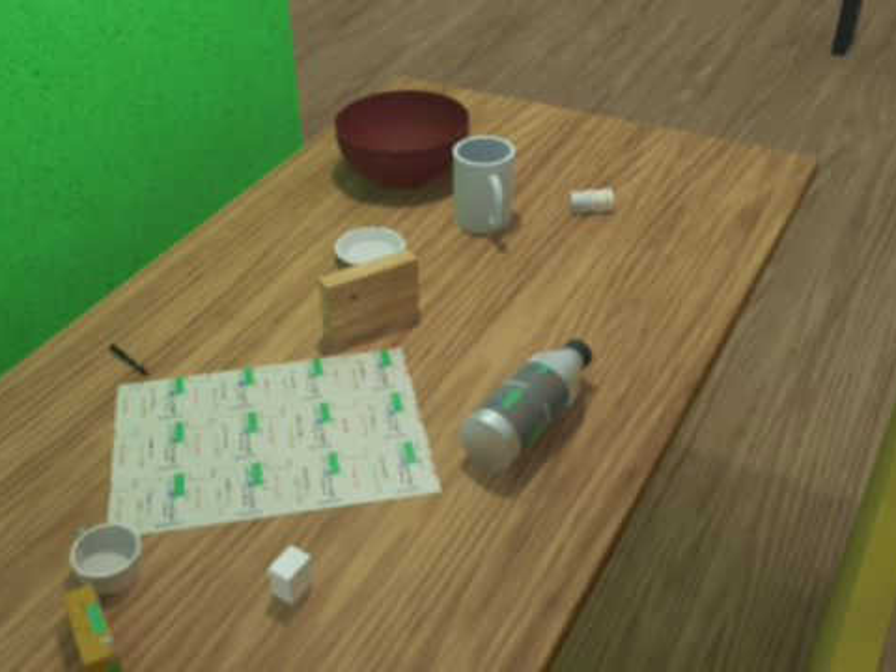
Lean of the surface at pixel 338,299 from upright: 1 degree
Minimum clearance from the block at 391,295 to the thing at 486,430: 16.6 centimetres
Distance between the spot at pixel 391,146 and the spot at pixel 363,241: 23.2 centimetres
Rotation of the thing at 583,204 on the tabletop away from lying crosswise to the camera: 3 degrees
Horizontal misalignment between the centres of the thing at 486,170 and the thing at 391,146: 15.8 centimetres
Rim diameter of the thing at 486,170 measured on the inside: 6.4 centimetres
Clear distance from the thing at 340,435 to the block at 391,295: 2.3 centimetres
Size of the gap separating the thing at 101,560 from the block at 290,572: 11.4 centimetres
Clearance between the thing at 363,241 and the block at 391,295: 6.5 centimetres
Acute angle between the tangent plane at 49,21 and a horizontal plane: 90 degrees
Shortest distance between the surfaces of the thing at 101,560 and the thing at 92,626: 0.6 centimetres
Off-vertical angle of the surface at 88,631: 90 degrees
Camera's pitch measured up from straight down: 52 degrees
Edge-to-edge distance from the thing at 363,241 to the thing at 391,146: 8.6 centimetres
